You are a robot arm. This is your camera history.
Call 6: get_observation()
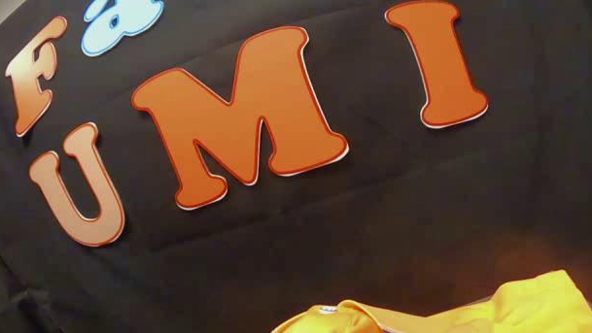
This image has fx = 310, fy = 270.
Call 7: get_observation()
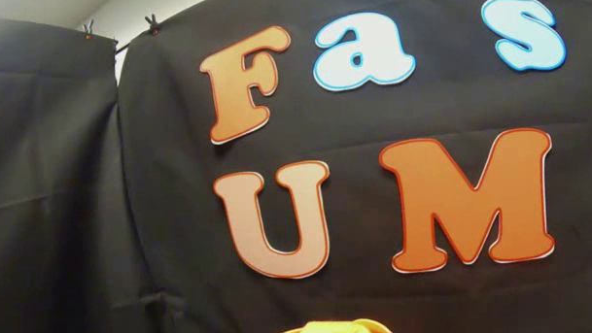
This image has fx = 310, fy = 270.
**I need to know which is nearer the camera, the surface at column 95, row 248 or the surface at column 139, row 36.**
the surface at column 95, row 248

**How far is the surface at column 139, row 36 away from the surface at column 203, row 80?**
around 18.4 in

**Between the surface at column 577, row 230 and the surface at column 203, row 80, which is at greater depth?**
the surface at column 203, row 80

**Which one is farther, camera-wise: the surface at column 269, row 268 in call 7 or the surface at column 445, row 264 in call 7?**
the surface at column 269, row 268 in call 7

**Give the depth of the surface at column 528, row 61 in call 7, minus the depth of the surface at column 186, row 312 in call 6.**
-7.0 in

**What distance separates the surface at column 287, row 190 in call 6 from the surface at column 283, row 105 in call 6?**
around 7.8 in

